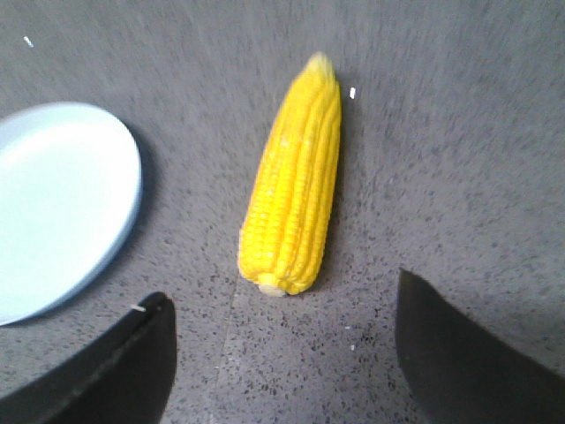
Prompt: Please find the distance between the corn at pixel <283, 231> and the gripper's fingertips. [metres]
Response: 0.123 m.

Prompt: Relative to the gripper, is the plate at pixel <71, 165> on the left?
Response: Yep.

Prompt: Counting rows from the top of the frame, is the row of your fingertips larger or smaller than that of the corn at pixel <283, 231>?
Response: Larger.

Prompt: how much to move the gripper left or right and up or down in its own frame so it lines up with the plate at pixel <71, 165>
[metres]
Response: Left 0.173 m, down 0.026 m.

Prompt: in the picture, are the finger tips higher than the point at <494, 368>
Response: Yep.

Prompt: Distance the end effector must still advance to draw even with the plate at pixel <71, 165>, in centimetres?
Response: 24.2 cm.

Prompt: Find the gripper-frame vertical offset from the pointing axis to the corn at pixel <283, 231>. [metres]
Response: Down 0.028 m.

